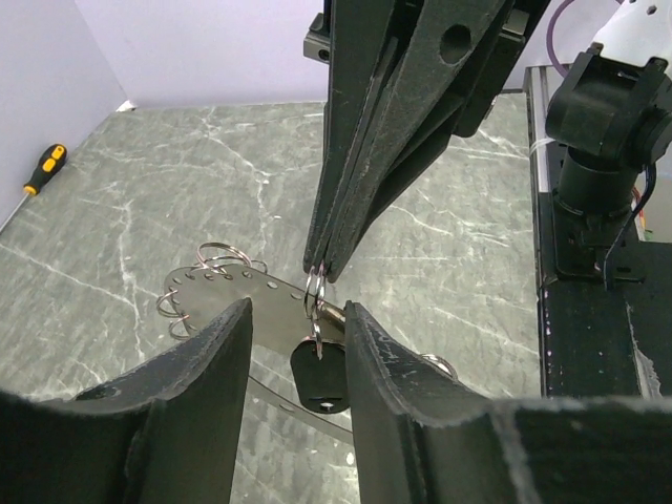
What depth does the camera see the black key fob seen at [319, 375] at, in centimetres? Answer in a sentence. The z-distance from the camera to the black key fob seen at [319, 375] is 16.8 centimeters.
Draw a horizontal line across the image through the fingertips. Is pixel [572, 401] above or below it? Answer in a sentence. In the image, pixel [572, 401] is below the fingertips.
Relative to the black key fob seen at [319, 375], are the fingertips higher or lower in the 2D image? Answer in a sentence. The fingertips are higher in the 2D image.
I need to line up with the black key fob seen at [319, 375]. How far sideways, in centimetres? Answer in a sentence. The arm's lateral step to align the jaws with the black key fob seen at [319, 375] is 0.7 centimeters right.
